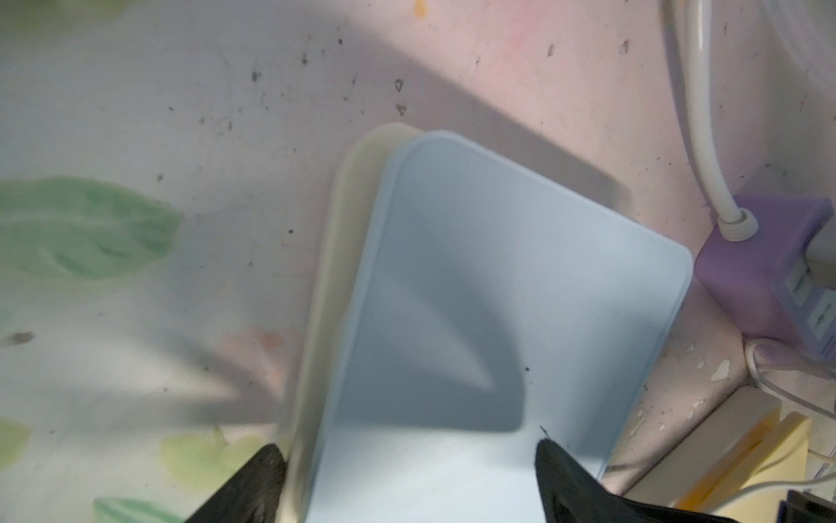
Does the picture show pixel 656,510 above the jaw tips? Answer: No
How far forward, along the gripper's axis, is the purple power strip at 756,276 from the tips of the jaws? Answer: 0.071m
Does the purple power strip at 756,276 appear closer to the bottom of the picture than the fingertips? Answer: No
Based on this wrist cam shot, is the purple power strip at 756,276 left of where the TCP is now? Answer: No
